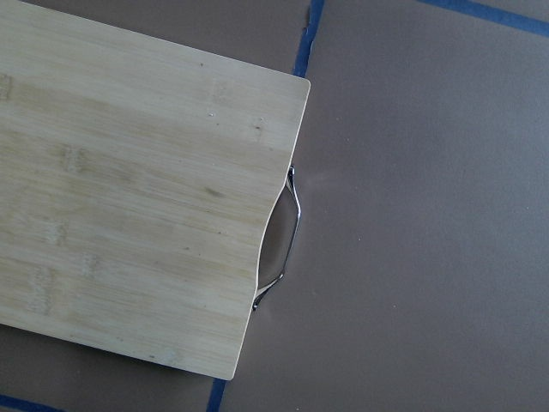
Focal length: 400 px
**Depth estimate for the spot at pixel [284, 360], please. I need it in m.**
~0.33 m

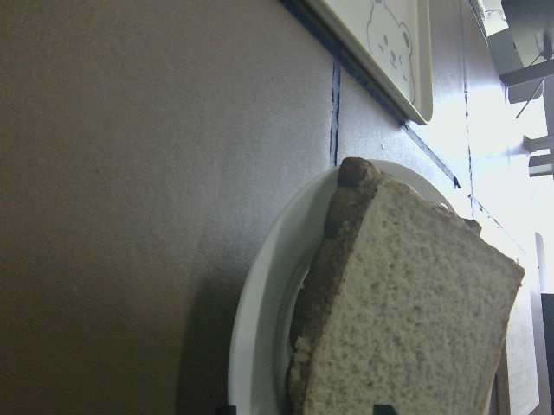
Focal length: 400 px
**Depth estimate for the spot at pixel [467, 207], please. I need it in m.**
~0.55 m

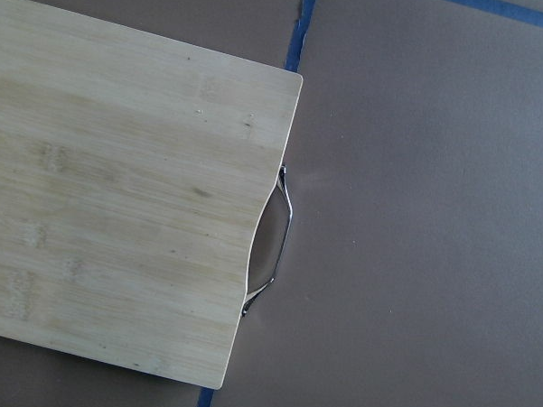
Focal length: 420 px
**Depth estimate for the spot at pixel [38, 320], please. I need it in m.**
~0.31 m

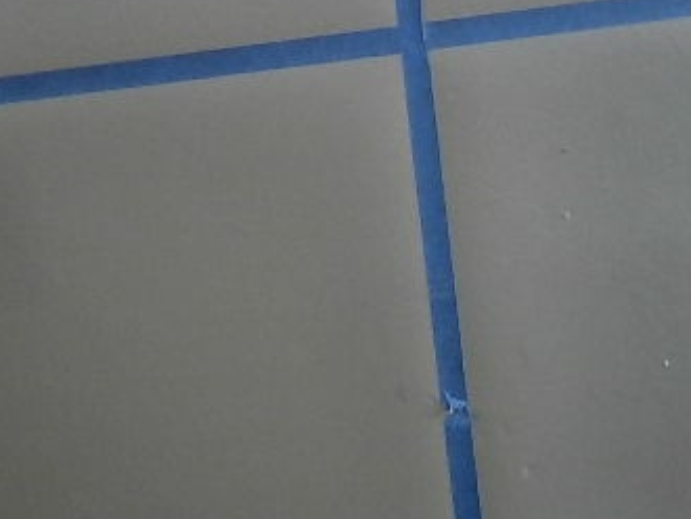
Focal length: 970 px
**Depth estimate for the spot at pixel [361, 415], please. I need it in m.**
~0.36 m

